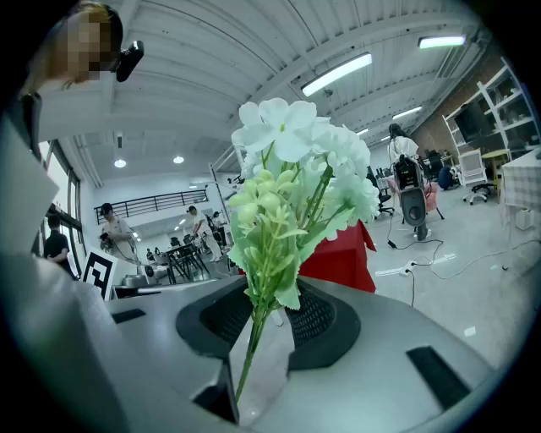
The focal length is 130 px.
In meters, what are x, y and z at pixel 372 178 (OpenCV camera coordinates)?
(2.729, -0.970, 2.861)

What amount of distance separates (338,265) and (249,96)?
249.7cm

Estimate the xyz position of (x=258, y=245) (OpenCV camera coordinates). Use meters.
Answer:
(-0.010, 0.023, 0.090)

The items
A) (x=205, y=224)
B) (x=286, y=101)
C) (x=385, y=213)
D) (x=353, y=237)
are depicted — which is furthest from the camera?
(x=205, y=224)

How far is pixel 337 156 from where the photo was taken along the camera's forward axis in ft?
0.303

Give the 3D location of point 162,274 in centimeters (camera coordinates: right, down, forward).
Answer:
(-337.1, 188.0, 302.4)

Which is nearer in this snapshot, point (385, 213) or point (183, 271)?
point (183, 271)

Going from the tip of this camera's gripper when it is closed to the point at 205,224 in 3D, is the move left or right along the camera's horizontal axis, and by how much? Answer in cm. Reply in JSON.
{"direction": "left", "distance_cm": 200.3}

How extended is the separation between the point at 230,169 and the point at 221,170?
15.2cm

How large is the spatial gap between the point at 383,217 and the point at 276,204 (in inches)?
145.46

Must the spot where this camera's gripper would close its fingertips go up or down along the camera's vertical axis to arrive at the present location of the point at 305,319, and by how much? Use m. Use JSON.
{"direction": "down", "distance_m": 0.027}

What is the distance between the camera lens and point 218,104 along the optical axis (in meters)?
1.562

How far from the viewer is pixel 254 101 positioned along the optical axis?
163.3 centimetres

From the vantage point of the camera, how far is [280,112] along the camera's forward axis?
81mm

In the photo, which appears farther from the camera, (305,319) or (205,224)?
(205,224)

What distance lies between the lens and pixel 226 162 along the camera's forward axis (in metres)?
1.599

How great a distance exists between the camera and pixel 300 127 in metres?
0.081

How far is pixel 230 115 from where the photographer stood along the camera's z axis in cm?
189.1

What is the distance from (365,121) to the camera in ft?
10.402

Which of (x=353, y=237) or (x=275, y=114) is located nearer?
(x=275, y=114)

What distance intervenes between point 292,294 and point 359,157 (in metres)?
0.127

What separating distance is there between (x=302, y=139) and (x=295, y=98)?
9.395 feet

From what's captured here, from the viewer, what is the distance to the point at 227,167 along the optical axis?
1751 mm

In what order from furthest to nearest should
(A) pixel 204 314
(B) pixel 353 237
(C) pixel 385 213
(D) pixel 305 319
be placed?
(C) pixel 385 213 > (B) pixel 353 237 > (D) pixel 305 319 > (A) pixel 204 314

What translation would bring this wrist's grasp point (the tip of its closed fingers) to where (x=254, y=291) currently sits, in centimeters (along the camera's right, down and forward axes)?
(-0.6, 0.7, -1.8)

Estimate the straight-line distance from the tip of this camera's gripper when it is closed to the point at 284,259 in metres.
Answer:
0.035

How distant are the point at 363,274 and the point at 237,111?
2713 mm
